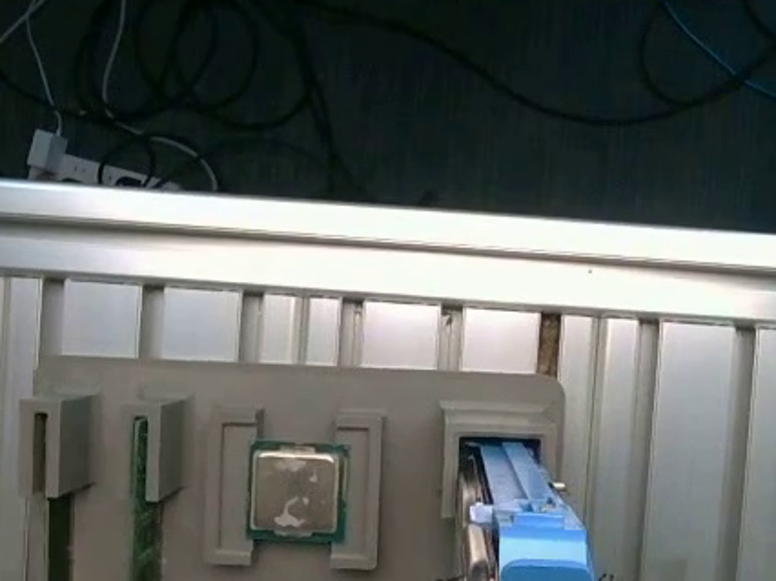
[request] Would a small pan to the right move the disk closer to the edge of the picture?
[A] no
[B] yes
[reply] [A] no
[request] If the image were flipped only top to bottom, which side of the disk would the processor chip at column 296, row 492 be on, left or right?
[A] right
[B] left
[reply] [B] left
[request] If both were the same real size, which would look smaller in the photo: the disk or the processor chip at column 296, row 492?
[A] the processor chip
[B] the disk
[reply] [A] the processor chip
